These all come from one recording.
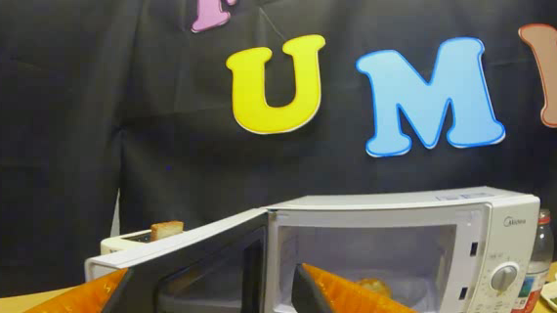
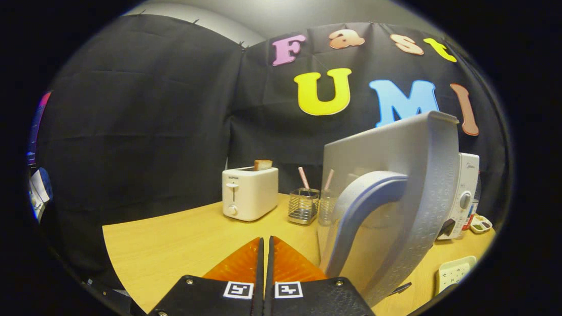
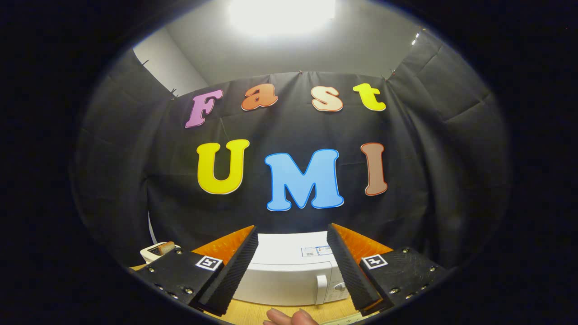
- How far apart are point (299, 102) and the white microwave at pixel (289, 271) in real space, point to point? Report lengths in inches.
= 34.5
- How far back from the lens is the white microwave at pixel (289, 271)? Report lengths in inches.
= 10.1
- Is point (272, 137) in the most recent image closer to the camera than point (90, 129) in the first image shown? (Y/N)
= Y
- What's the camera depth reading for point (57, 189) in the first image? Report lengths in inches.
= 32.2
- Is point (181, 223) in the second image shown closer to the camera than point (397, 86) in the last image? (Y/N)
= Y
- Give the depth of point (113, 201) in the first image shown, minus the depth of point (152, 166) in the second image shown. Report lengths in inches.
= 14.1
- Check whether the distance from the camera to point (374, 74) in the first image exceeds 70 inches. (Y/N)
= N
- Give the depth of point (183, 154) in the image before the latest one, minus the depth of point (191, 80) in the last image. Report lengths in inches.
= -22.6
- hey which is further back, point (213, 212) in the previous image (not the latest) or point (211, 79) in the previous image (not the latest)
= point (211, 79) in the previous image (not the latest)
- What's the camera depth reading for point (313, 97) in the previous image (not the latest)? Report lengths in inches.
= 31.4
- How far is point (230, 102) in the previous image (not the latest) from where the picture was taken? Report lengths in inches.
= 39.7
